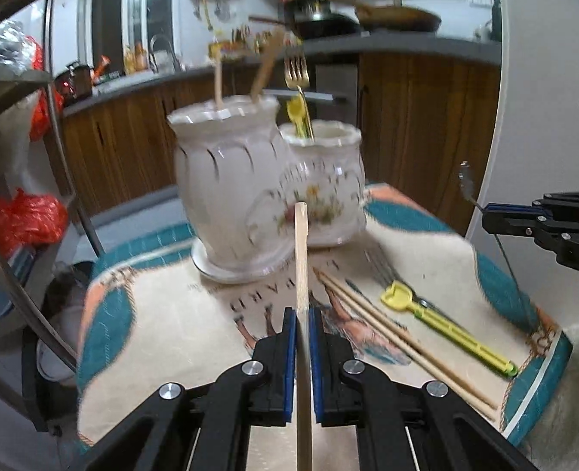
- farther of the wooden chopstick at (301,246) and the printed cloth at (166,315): the printed cloth
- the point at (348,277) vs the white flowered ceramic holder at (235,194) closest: the white flowered ceramic holder at (235,194)
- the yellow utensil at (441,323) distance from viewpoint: 178 mm
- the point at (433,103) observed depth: 452 mm
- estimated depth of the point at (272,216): 203 mm
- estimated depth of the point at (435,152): 499 mm
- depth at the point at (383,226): 309 mm
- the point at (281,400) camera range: 66 mm
